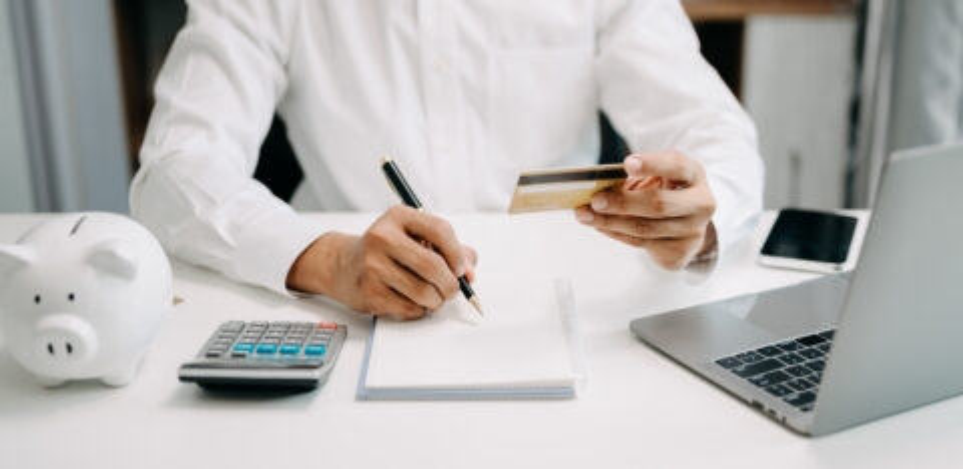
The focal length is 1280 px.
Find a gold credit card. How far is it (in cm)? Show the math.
Location: (562, 187)
Opposite edges: (512, 199), (624, 173)
Apparent size = √((624 − 512)² + (199 − 173)²) = 115 px
Real size ≈ 7.8 cm
Distance = focal length × real size ÷ apparent size = 1280 × 7.8 ÷ 115 = 86.8 cm
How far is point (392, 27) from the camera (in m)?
1.302
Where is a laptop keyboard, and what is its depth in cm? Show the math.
Location: (785, 367)
Opposite edges: (719, 365), (825, 365)
Apparent size = 825 − 719 = 106 px
Real size ≈ 6.8 cm
Distance = focal length × real size ÷ apparent size = 1280 × 6.8 ÷ 106 = 82.1 cm
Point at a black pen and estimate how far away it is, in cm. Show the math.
Location: (416, 205)
Opposite edges: (384, 157), (482, 315)
Apparent size = √((482 − 384)² + (315 − 157)²) = 186 px
Real size ≈ 14.3 cm
Distance = focal length × real size ÷ apparent size = 1280 × 14.3 ÷ 186 = 98.4 cm
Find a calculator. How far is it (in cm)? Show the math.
Location: (267, 355)
Opposite edges: (181, 365), (344, 341)
Apparent size = √((344 − 181)² + (365 − 341)²) = 165 px
Real size ≈ 10.6 cm
Distance = focal length × real size ÷ apparent size = 1280 × 10.6 ÷ 165 = 82.2 cm
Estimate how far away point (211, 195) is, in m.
1.068
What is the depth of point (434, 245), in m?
0.917
